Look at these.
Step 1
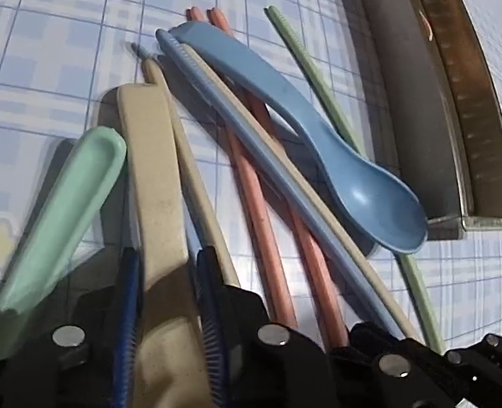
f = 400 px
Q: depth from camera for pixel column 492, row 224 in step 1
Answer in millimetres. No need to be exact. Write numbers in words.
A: One hundred ninety-two millimetres.
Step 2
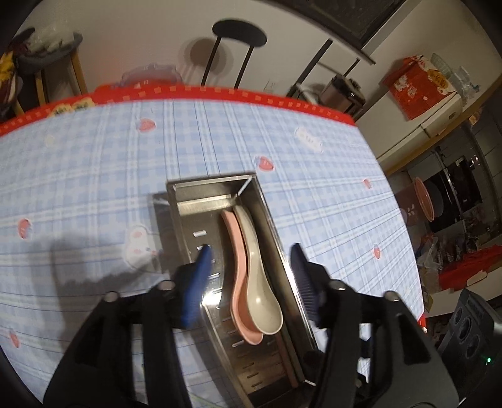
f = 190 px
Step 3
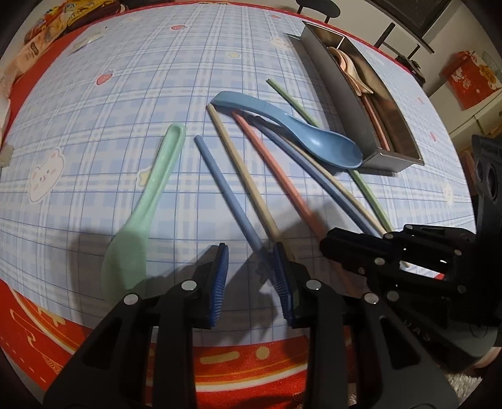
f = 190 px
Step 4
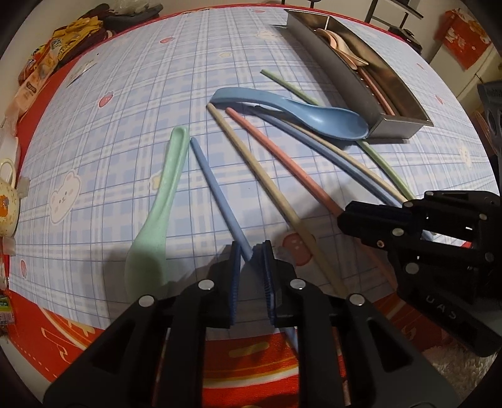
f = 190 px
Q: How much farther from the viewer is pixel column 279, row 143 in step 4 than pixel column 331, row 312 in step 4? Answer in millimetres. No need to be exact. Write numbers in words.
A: Ninety-four millimetres.
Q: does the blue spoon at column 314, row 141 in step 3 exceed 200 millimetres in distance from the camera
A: No.
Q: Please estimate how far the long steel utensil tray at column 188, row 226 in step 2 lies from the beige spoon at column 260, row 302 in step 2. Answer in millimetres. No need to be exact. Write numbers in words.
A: One hundred nine millimetres.
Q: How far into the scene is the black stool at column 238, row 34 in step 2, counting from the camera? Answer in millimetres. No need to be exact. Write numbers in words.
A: Six hundred four millimetres.
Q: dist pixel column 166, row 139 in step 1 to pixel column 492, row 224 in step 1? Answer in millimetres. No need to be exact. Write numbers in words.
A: One hundred eighty millimetres.
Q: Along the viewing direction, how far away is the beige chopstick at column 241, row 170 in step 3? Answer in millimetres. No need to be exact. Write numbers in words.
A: One hundred forty-nine millimetres.
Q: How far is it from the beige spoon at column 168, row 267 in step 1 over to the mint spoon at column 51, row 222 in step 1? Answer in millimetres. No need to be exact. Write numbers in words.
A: Thirty-eight millimetres.
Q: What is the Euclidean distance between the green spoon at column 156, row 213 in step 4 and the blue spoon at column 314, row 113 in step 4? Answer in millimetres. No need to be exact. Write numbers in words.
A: One hundred fifty-three millimetres.
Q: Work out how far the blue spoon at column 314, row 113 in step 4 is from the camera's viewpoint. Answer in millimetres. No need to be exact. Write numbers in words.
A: One hundred fifty-three millimetres.
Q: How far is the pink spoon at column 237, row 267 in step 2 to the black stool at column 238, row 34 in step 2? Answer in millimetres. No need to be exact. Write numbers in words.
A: Eight hundred ninety millimetres.
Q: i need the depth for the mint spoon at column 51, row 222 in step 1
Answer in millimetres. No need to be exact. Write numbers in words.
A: One hundred ten millimetres.
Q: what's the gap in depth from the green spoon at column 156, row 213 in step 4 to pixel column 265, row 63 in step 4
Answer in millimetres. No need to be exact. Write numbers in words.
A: Sixty-six millimetres.
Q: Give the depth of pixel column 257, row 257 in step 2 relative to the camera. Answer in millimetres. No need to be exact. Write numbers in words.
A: One hundred ninety-three millimetres.
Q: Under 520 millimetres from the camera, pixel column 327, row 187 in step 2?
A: Yes.
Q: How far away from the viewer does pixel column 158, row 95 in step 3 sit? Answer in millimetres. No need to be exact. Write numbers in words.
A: One hundred fifty-eight millimetres.
